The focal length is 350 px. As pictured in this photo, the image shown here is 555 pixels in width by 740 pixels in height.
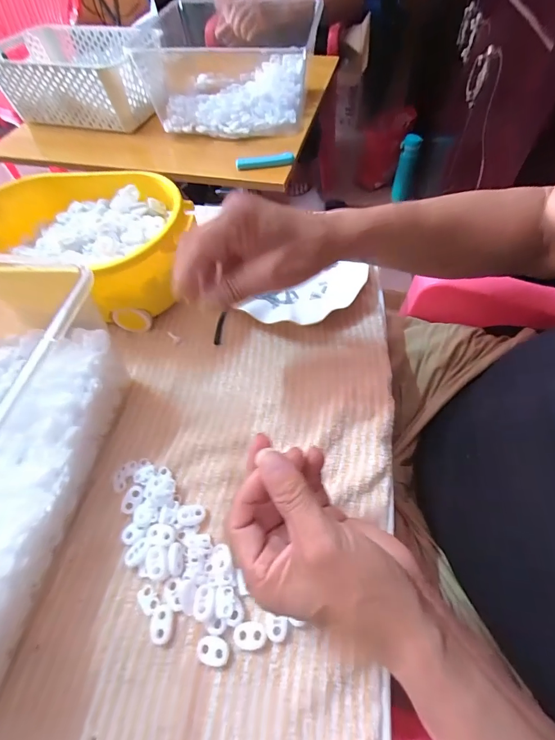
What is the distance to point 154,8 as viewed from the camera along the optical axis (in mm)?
1417

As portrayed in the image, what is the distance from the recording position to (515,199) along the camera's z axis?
0.313 m

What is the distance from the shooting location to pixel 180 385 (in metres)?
0.368

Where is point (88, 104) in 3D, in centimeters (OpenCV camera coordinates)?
(-35.5, -49.7, 63.3)

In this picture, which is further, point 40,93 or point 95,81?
point 40,93

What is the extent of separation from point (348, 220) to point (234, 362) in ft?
0.606

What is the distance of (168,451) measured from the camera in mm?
332

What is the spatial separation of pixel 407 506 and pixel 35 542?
1.072 feet

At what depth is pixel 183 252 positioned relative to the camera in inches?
10.05

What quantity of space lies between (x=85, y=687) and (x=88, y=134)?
825 millimetres

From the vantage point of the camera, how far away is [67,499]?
27.9 centimetres

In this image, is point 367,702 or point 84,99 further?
point 84,99

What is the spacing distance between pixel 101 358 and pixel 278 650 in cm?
25.8

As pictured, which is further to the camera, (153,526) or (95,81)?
(95,81)

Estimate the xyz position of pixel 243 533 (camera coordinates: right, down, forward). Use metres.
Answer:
(-0.021, 0.100, 0.222)

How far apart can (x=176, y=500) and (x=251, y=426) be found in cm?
8.9

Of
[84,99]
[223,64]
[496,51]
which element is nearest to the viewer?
[496,51]

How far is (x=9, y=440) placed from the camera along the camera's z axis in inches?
11.68

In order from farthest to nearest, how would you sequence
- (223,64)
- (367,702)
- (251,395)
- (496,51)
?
1. (223,64)
2. (496,51)
3. (251,395)
4. (367,702)

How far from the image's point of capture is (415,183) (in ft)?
4.250

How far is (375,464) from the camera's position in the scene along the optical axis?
1.009ft

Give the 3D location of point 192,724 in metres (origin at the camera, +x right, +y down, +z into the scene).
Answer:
(-0.055, 0.228, 0.244)

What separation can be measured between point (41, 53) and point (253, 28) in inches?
19.50
